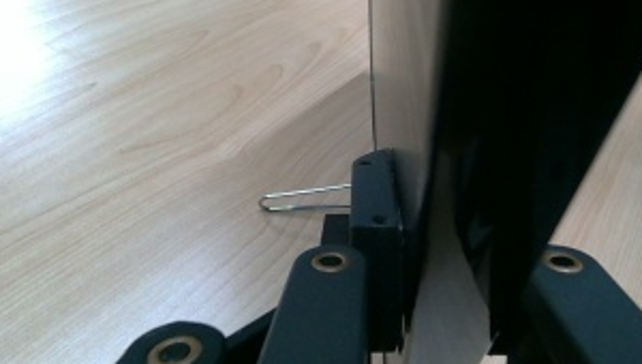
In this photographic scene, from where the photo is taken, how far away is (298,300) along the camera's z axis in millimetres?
69

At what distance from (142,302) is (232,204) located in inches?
2.97

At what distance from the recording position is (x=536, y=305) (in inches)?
2.65

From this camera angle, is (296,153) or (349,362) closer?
(349,362)

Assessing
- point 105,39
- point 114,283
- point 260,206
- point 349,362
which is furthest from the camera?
point 105,39

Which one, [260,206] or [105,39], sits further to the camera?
[105,39]

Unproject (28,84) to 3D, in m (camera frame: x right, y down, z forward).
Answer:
(-0.185, -0.062, 0.316)

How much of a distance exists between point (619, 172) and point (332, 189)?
26.8 cm

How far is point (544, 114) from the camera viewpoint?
4.4 centimetres

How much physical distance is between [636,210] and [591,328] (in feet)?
1.25

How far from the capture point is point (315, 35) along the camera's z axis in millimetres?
410

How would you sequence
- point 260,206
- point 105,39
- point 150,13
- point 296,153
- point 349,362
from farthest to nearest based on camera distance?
point 150,13
point 105,39
point 296,153
point 260,206
point 349,362

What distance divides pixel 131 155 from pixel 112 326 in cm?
10.8

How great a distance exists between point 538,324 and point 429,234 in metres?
0.02

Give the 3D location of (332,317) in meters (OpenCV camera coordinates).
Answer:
(0.002, 0.019, 0.065)

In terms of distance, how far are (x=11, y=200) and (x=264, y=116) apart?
15.6cm

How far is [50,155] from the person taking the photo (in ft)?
0.95

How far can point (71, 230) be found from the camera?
0.865ft

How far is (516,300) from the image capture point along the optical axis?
6.8 cm

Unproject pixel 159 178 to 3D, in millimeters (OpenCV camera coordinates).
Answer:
(-97, -2, 293)

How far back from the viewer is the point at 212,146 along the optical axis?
316 mm

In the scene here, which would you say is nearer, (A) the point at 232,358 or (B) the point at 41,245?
(A) the point at 232,358

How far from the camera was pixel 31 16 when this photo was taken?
354 millimetres
